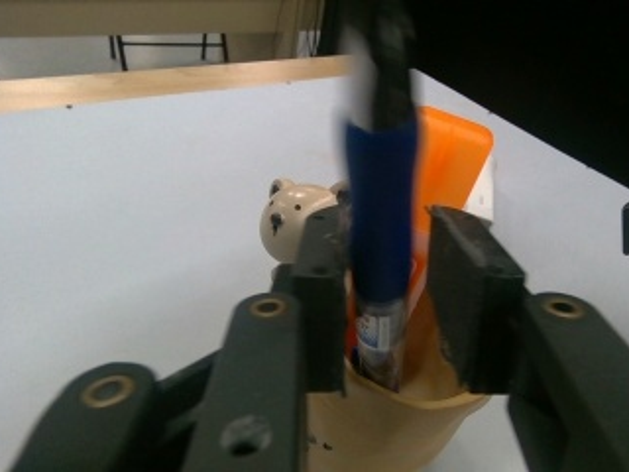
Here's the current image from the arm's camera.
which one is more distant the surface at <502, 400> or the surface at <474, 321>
The surface at <502, 400>, it's more distant.
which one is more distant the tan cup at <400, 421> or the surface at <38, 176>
The surface at <38, 176>, it's more distant.
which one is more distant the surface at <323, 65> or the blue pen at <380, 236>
The surface at <323, 65>, it's more distant.
